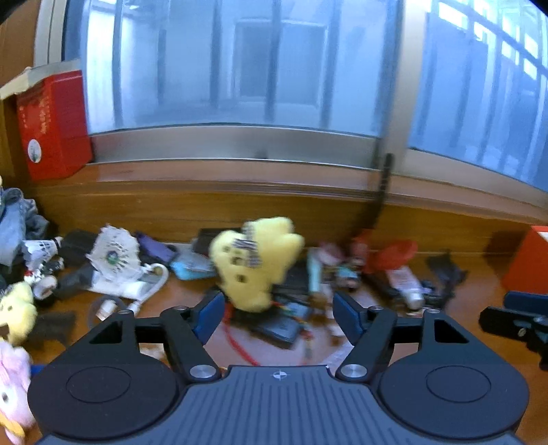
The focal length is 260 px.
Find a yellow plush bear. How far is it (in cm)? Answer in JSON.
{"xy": [252, 260], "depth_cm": 25.1}
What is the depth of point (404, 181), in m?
0.397
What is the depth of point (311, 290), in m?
0.285
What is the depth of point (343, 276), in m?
0.287
